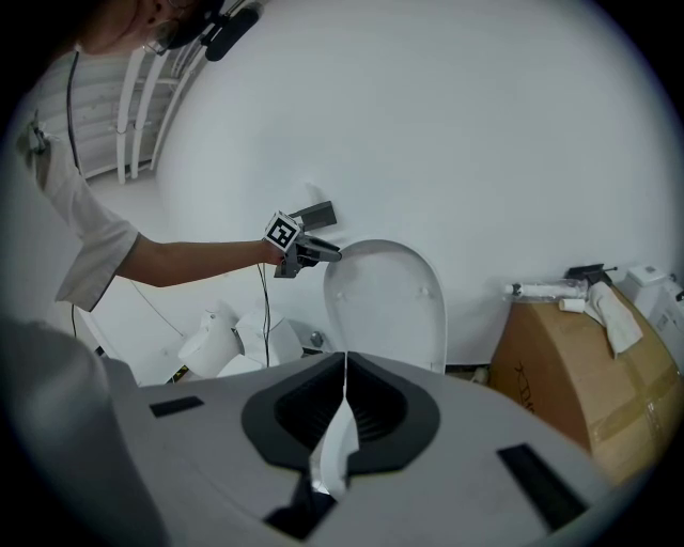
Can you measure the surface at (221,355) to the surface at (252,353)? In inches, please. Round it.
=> 32
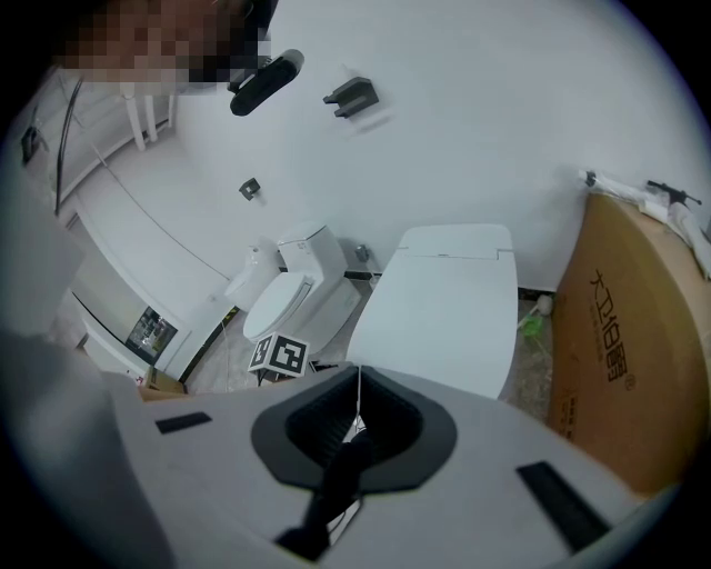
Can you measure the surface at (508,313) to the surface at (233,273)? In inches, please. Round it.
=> 109
